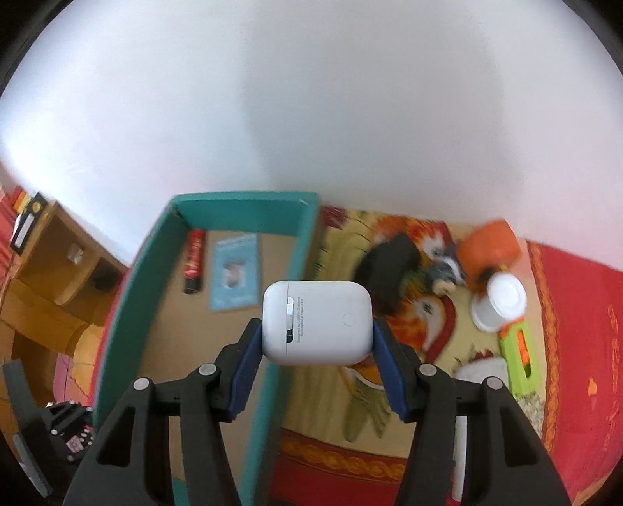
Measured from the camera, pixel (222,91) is 0.150 m away.
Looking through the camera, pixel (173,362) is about 0.198 m away.
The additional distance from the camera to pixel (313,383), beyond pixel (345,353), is 0.080 m.
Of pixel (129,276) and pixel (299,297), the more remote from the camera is pixel (129,276).
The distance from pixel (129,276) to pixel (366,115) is 0.279 m.
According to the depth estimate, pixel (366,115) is 0.153 m from the camera.
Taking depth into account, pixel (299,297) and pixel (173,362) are 0.186 m apart.
